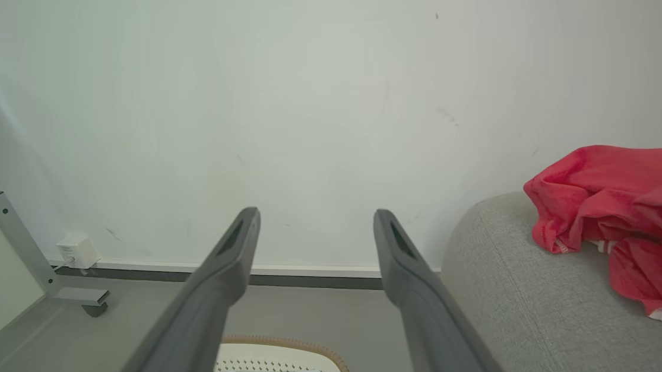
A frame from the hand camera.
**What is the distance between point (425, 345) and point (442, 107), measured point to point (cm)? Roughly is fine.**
54

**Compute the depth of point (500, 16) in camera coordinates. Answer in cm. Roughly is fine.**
47

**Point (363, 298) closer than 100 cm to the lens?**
Yep.

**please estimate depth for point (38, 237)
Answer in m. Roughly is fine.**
0.88

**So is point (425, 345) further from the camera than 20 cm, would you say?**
Nope.

